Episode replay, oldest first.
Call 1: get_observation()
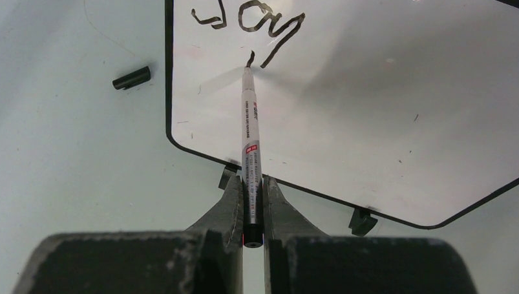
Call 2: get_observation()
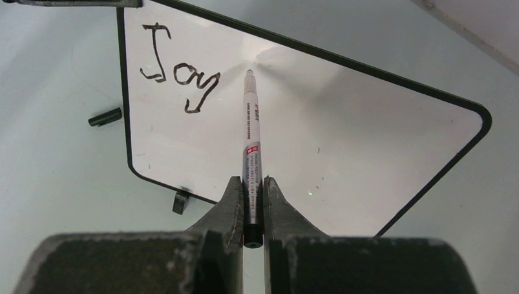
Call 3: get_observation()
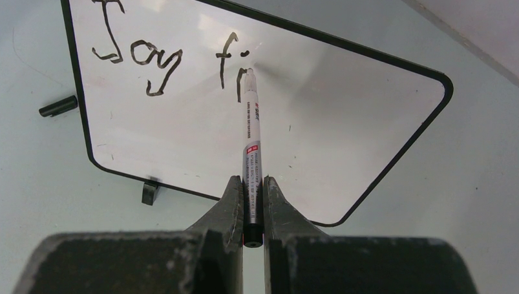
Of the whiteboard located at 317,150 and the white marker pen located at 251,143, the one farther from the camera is the whiteboard.
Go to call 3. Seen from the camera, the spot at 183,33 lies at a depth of 21.1 cm.
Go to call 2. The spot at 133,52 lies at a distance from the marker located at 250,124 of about 14.2 cm.
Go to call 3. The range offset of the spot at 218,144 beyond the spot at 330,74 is 5.6 cm.
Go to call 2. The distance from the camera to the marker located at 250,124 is 16.9 cm.
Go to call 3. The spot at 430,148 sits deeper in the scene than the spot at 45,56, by 5.4 cm.
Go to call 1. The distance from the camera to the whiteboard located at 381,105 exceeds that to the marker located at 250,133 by 4.4 cm.
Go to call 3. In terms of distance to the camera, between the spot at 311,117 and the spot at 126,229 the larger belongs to the spot at 126,229.
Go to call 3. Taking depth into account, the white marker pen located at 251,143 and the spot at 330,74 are 10.9 cm apart.
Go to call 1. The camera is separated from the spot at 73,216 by 29.9 cm.
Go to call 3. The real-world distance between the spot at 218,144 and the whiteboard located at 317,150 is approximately 9.8 cm.
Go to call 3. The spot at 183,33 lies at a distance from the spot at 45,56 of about 25.0 cm.
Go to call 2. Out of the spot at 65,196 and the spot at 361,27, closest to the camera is the spot at 65,196.
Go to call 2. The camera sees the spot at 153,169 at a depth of 32.5 cm.
